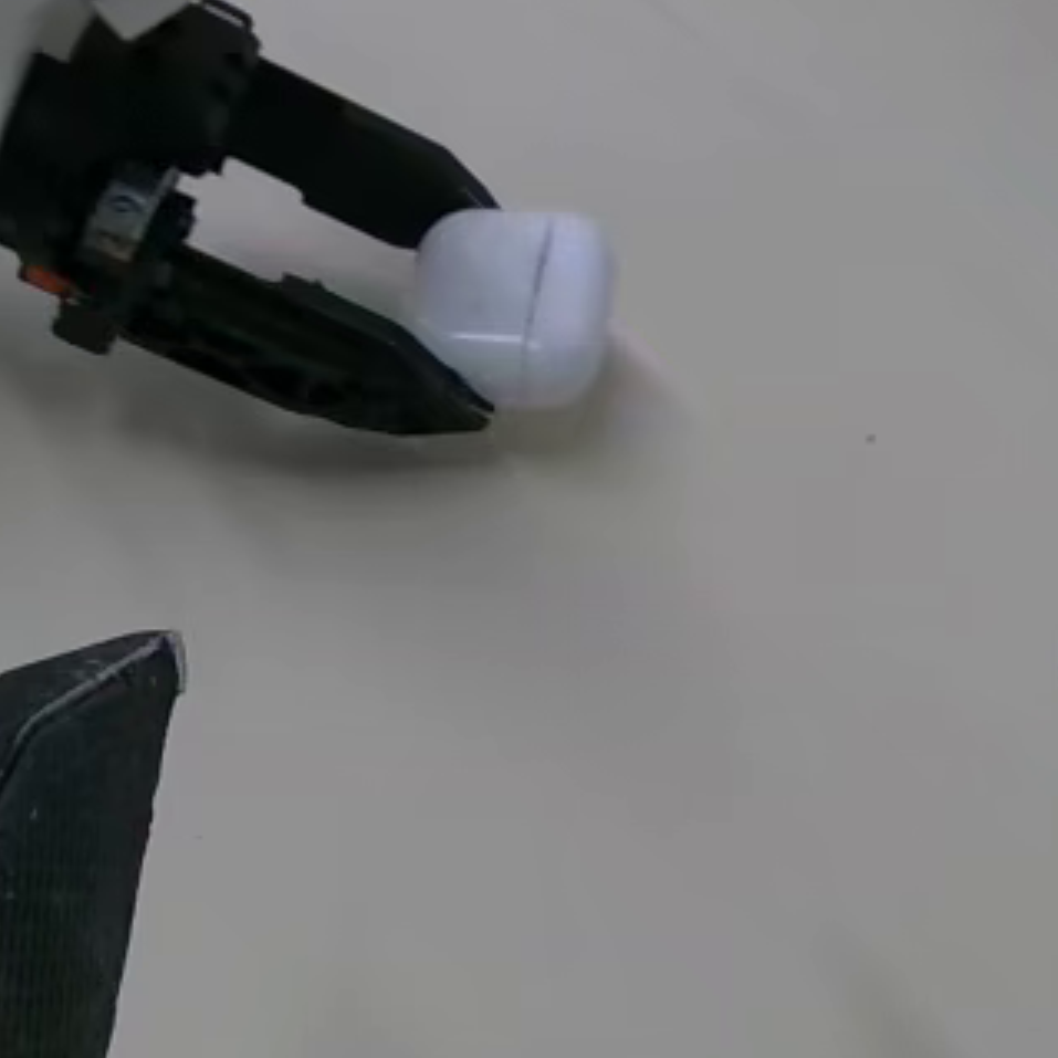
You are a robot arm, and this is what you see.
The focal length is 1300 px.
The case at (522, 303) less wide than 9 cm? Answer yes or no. Yes.
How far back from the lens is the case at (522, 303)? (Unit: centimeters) 27.2
